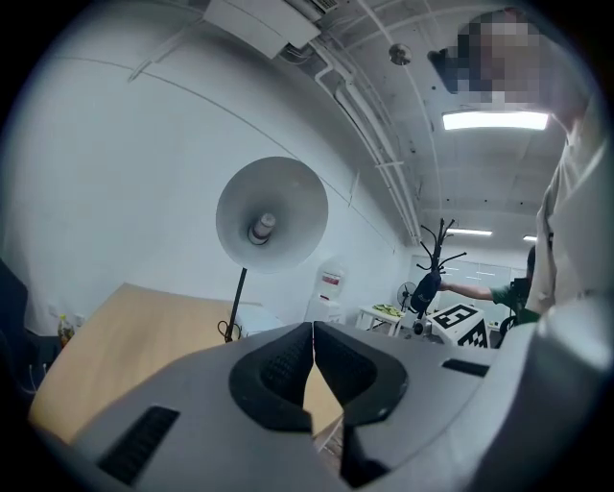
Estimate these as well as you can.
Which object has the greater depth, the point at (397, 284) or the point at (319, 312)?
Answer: The farther one is the point at (397, 284).
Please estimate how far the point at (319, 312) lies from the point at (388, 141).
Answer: Around 2.12 m, point to point.
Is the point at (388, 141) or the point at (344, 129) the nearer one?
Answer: Pretty sure it's the point at (388, 141).
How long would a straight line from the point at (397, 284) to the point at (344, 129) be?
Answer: My estimate is 4.61 m.
